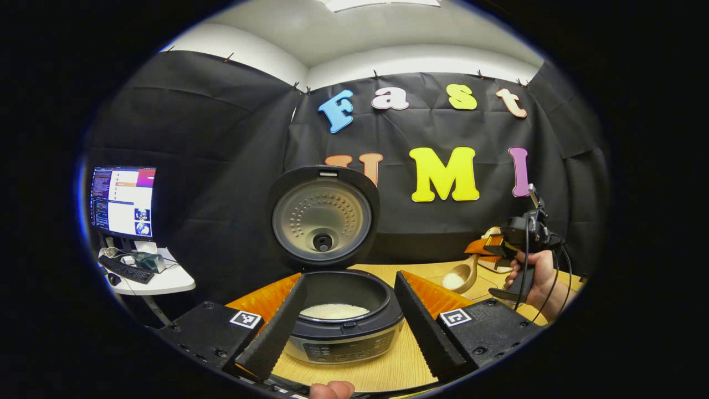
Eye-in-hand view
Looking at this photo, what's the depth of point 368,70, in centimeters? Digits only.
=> 96.9
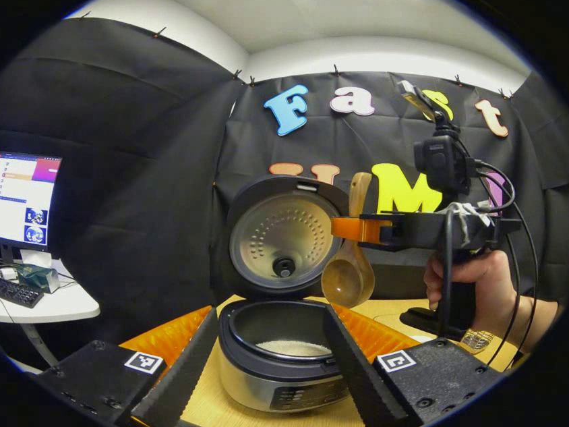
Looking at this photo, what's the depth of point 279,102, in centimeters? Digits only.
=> 101.8
